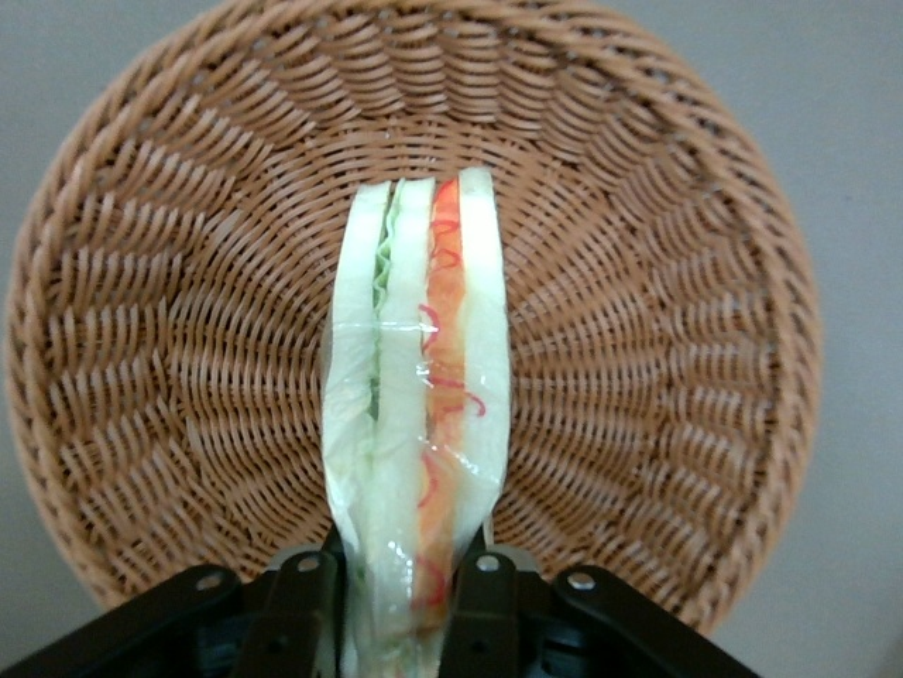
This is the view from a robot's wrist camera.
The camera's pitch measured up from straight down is 10°.
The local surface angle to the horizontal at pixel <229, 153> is 60°.
